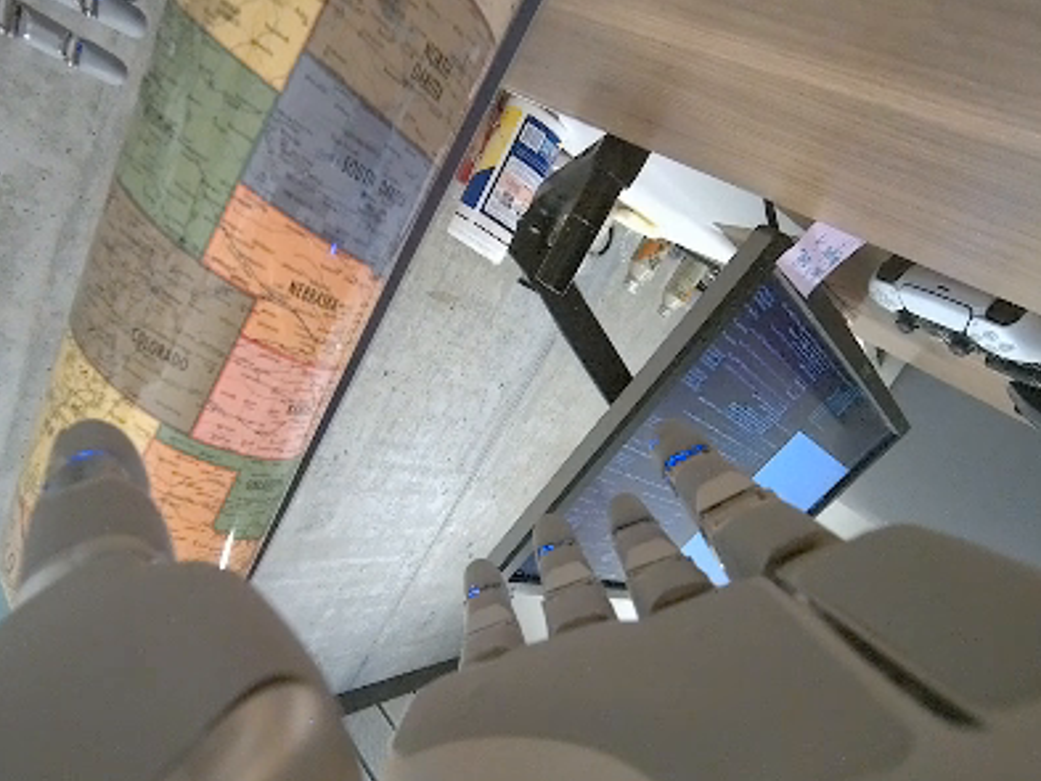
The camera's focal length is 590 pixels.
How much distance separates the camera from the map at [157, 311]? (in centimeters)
Around 22.0 centimeters.
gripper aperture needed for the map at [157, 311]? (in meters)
Around 0.065 meters.
